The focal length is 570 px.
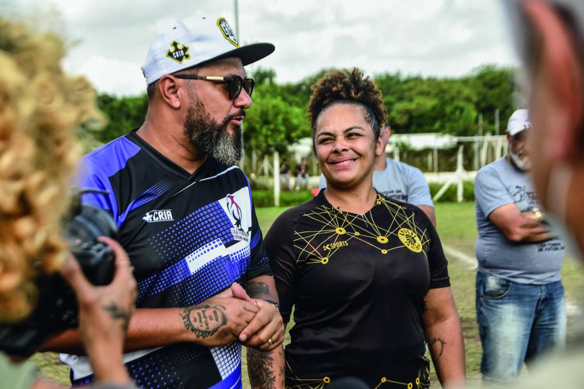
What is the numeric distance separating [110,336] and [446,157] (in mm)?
40716

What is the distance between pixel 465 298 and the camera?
843 cm

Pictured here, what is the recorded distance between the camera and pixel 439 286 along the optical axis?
3230 mm

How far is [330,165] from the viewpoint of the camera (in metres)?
3.45

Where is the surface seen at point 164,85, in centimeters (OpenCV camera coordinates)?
(-66, -56, 293)

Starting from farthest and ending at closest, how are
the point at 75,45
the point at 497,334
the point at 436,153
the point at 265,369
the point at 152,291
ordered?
the point at 436,153
the point at 497,334
the point at 265,369
the point at 152,291
the point at 75,45

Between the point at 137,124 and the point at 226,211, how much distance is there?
3760 cm

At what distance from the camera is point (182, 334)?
2.39 metres

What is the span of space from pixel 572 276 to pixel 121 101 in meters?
38.8

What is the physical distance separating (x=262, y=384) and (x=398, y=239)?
106 cm

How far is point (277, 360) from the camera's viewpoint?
2984mm

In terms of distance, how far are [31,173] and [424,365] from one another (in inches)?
97.4

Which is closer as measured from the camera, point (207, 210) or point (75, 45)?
point (75, 45)

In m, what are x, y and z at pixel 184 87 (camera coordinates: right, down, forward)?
(-0.56, -0.56, 2.95)

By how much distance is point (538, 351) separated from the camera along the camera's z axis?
4.56m

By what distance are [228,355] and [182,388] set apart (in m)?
0.29

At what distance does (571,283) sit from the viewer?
9062mm

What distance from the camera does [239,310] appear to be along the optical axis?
2.54 metres

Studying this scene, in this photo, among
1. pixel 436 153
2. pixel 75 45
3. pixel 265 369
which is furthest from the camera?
pixel 436 153

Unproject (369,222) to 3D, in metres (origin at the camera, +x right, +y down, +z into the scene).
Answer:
(0.44, 0.16, 3.17)

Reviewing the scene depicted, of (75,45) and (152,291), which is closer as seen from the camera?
(75,45)

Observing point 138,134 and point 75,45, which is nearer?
point 75,45

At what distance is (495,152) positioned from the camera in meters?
41.9
